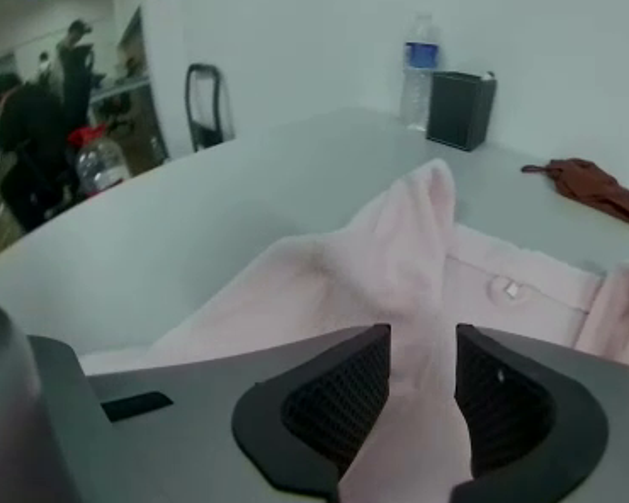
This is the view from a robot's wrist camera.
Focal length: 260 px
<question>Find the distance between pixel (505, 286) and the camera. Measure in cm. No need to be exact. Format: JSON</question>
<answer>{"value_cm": 16}</answer>
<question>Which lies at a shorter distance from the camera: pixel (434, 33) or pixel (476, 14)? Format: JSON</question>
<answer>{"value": "pixel (476, 14)"}</answer>
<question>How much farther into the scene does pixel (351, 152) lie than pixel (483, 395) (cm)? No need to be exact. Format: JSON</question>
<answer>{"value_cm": 28}</answer>
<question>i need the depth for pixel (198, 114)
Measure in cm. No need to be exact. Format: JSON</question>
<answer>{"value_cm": 141}</answer>
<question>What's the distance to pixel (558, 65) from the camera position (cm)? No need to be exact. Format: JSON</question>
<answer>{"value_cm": 20}</answer>
